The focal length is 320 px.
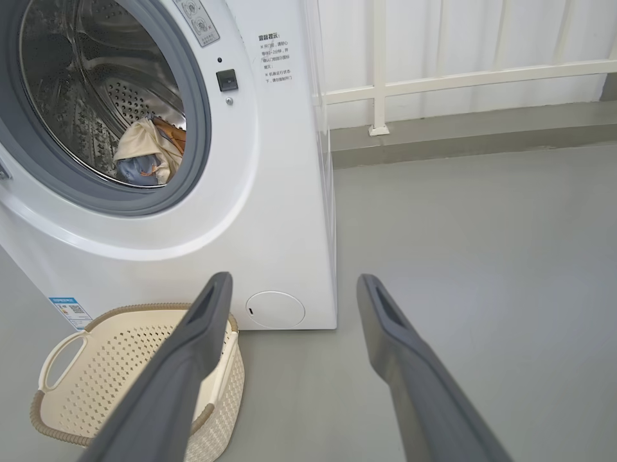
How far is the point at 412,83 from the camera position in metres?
1.067

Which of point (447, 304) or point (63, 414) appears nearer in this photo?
point (63, 414)

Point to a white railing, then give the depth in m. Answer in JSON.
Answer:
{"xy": [484, 76], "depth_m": 1.074}

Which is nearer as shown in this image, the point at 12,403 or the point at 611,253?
the point at 12,403

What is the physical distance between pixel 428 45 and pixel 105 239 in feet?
3.631

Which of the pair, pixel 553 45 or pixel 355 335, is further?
pixel 553 45

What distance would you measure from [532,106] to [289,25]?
129.0cm

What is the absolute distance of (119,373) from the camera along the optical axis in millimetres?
535

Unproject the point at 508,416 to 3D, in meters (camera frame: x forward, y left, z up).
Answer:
(0.441, -0.272, -0.253)

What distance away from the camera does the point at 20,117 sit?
40.7 cm

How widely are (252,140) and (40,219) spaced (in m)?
0.386

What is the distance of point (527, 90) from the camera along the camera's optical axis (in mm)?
1196

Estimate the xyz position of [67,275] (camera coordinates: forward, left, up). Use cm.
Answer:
(53.0, 43.3, -8.1)

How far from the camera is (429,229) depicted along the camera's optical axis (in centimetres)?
81.5

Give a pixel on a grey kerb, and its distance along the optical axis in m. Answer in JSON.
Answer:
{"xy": [484, 128], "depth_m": 1.154}

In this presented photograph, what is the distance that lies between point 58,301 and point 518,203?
1099 millimetres

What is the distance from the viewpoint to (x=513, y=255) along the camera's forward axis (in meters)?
0.702

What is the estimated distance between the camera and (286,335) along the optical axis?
1.950 ft

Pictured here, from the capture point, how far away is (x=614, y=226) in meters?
0.734
